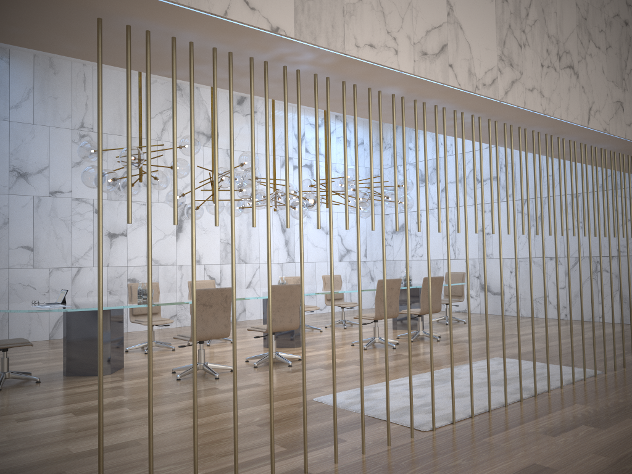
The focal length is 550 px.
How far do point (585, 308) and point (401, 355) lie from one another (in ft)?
17.6

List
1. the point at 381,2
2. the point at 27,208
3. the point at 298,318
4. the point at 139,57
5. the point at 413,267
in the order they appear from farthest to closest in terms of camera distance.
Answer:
the point at 413,267 → the point at 27,208 → the point at 298,318 → the point at 381,2 → the point at 139,57

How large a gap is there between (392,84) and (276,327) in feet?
12.1

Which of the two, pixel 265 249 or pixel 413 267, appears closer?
pixel 265 249

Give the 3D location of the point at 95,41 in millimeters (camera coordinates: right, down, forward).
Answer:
(-1210, -1078, 3010)

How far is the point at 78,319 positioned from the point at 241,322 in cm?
555

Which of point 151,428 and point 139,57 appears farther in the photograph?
point 139,57

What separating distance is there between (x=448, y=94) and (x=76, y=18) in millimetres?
2586

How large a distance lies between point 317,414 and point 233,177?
238cm

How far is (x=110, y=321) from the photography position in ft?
21.0

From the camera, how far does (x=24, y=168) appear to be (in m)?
9.38

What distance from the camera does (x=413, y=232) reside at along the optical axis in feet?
46.0

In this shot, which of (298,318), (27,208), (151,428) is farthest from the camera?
(27,208)

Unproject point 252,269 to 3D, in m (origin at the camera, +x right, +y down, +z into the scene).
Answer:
(-1.42, 0.72, 12.19)

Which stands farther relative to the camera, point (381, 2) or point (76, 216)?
point (76, 216)

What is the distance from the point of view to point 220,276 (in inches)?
460

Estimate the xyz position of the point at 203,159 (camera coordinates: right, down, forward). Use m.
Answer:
(-2.37, -1.64, 11.56)

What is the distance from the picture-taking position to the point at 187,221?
11261 millimetres

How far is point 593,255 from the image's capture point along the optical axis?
415 inches

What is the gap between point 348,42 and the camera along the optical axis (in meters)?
3.29

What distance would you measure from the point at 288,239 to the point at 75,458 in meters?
9.42

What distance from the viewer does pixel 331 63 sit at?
3422 mm

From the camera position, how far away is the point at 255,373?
625 cm
